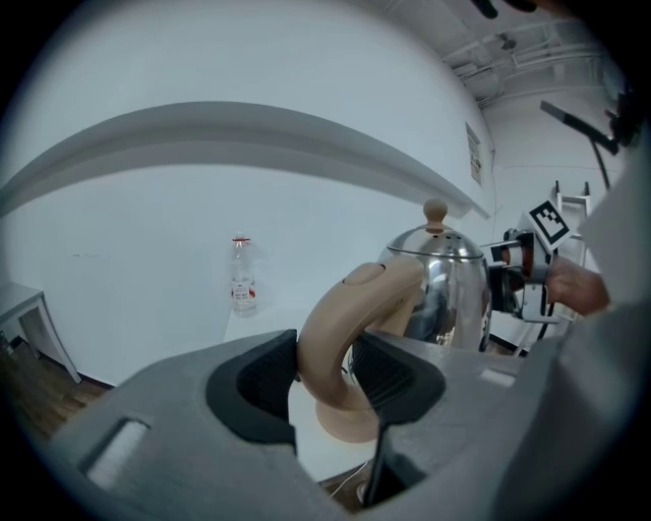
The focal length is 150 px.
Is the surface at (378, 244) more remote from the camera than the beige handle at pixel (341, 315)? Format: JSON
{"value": true}
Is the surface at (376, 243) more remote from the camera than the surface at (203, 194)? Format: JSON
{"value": true}
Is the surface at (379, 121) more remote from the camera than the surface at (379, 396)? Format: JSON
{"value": true}
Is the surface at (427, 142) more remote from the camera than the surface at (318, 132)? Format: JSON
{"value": true}
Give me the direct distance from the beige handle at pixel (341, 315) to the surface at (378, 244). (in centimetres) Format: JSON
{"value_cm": 77.2}
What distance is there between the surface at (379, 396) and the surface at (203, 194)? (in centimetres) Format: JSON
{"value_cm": 68.3}
